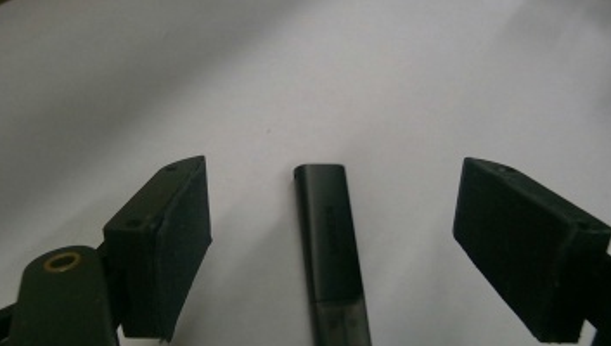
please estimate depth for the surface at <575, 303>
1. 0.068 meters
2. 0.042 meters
1.
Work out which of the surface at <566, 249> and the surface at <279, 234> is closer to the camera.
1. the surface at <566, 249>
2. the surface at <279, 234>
1.
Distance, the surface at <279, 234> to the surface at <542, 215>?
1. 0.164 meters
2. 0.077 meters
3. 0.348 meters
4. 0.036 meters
2.
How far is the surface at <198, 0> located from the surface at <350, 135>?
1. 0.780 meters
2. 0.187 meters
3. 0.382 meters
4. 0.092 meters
4.
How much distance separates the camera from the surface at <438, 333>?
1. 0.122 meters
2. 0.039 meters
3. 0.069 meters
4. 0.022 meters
1.
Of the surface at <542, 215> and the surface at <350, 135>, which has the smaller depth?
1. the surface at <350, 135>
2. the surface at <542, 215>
2.
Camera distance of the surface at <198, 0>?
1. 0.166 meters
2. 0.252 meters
1.
